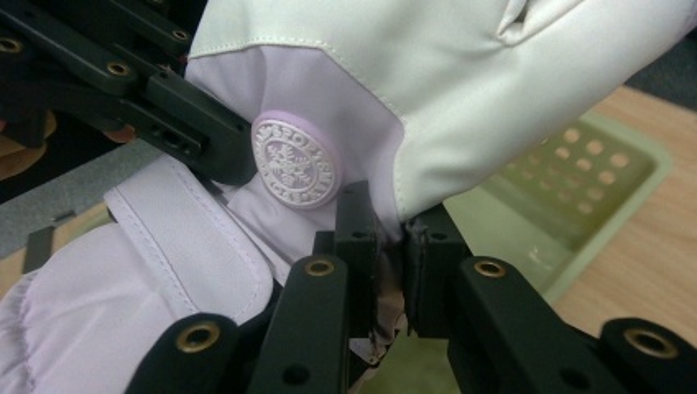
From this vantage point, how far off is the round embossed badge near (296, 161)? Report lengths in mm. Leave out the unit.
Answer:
91
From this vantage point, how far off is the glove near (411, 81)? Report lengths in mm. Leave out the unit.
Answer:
75
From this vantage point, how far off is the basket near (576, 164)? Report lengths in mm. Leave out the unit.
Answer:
239
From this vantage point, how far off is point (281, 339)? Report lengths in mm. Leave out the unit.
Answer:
50
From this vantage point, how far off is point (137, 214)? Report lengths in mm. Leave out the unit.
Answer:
117
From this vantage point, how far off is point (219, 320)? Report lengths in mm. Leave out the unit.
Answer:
55
